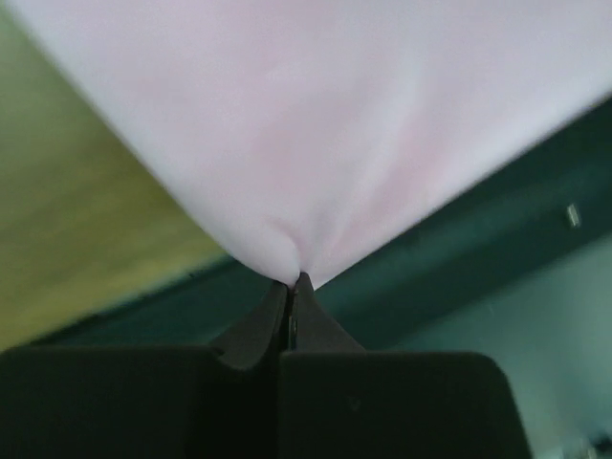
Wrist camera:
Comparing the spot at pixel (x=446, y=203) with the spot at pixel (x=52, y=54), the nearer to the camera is the spot at pixel (x=52, y=54).
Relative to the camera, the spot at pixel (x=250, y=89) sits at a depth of 0.165 m.
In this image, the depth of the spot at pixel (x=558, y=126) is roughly 0.222 m.
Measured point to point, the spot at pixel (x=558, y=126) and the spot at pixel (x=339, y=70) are 0.146 m apart.
